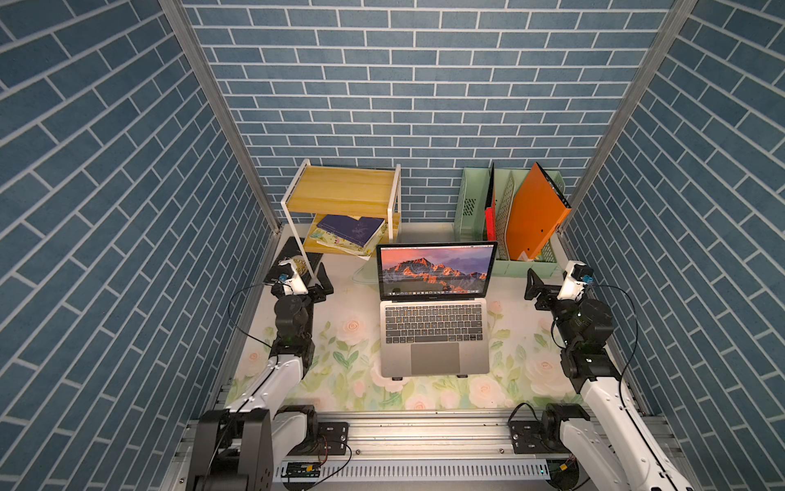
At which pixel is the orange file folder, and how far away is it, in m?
(542, 213), 0.863 m
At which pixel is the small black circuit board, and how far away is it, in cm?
(310, 469), 72.4 cm
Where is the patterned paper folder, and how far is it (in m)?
(508, 190), 1.060 m
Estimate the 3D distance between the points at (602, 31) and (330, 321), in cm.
108.8
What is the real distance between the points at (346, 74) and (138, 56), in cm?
44.8
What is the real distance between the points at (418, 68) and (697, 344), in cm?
96.6
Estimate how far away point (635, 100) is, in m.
0.86
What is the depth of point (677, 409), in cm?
74.9
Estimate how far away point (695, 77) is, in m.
0.70
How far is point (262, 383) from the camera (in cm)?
51.1
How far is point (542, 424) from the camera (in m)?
0.69
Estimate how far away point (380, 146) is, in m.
1.00
